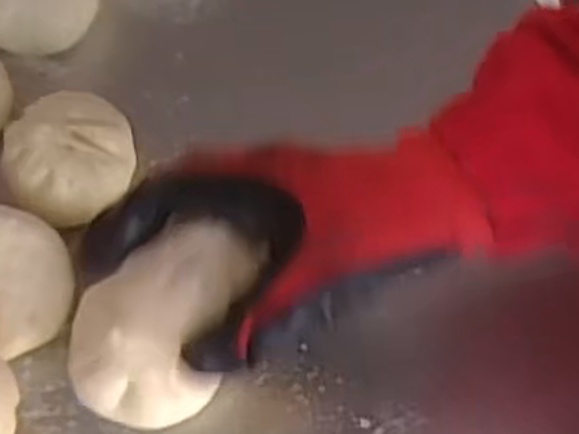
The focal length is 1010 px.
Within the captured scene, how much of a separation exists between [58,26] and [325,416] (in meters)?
0.28

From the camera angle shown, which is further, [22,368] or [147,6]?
[147,6]

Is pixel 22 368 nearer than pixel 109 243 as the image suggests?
No

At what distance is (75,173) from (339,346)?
6.56 inches

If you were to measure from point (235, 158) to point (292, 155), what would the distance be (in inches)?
0.93

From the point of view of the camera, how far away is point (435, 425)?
49.6cm

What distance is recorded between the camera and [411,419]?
497 mm

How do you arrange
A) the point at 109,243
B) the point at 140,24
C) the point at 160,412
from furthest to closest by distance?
the point at 140,24 → the point at 160,412 → the point at 109,243

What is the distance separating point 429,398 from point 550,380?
59 mm

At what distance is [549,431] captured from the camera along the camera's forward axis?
0.49 m

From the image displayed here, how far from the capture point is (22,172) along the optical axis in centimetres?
53.8

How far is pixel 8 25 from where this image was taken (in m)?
0.59

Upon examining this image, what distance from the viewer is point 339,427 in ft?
1.64

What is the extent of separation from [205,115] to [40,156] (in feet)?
0.36

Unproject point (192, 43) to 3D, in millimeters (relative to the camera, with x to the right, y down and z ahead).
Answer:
(-61, -110, 632)

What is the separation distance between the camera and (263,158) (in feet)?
1.32

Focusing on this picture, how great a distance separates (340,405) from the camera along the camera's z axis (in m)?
0.50

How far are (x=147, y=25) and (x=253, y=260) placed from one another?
27.8 centimetres

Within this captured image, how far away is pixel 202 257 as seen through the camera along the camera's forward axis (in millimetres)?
392

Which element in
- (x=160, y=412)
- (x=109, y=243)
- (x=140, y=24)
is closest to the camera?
(x=109, y=243)

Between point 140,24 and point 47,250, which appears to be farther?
point 140,24

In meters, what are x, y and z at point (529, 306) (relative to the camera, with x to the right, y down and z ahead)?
(0.117, 0.043, 0.506)

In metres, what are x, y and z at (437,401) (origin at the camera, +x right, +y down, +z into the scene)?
(0.071, 0.089, 0.500)
